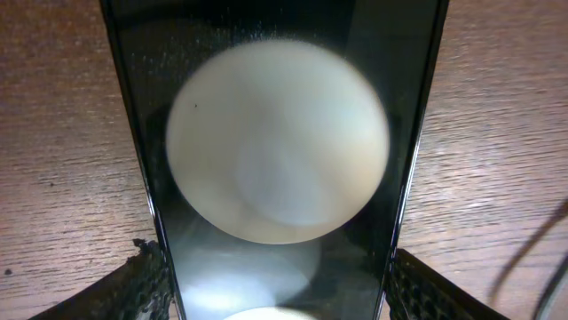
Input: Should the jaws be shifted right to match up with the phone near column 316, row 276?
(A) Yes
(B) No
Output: (A) Yes
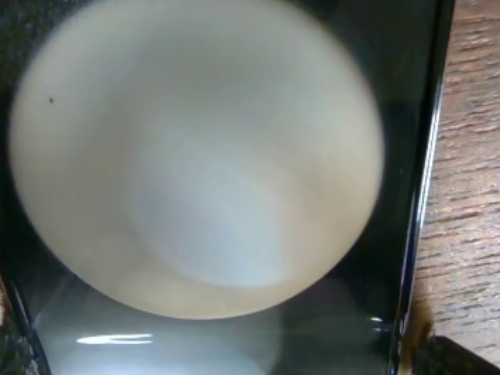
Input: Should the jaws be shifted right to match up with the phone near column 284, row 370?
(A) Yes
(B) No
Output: (A) Yes
